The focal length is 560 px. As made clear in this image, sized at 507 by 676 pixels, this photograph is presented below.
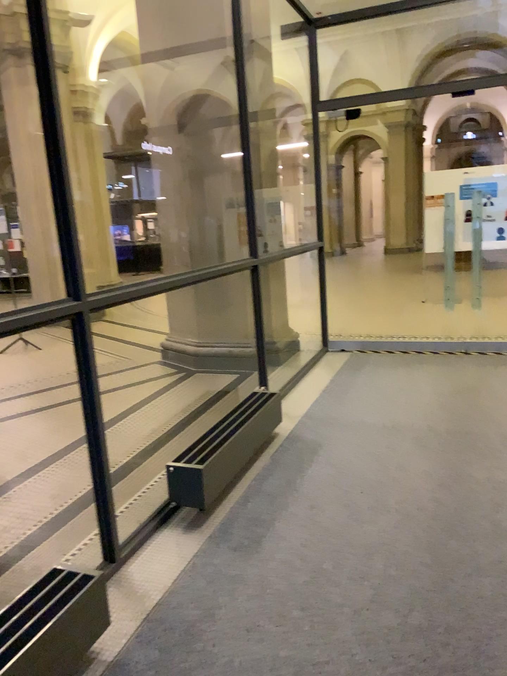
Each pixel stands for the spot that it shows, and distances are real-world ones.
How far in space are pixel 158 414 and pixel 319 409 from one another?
121 cm

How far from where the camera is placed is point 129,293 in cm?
243

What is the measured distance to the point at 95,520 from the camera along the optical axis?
249 cm

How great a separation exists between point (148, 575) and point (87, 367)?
885 mm

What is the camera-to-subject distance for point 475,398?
4.05 m

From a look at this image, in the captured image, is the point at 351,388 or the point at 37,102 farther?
the point at 351,388

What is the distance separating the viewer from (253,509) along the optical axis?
8.96 feet

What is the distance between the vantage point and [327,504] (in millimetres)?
2736

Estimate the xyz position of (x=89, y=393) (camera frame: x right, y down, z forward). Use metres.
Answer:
(-0.64, 0.25, 2.20)

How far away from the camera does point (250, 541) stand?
8.07 feet

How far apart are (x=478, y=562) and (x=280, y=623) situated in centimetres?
83

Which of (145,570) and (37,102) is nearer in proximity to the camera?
(37,102)

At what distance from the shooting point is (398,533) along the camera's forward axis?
2.44 metres

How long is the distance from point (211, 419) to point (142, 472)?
531 millimetres

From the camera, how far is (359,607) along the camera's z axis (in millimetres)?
2006

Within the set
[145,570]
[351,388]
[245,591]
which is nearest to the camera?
[245,591]

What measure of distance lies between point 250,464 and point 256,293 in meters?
1.30

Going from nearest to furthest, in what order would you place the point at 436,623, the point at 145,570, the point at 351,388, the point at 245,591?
1. the point at 436,623
2. the point at 245,591
3. the point at 145,570
4. the point at 351,388

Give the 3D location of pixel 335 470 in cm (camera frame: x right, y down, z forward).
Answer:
(46, 77, 309)

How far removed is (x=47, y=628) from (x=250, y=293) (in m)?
2.66

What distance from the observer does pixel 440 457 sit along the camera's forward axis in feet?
10.4

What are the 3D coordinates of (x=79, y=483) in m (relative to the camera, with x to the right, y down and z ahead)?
(-0.98, 0.87, 3.18)
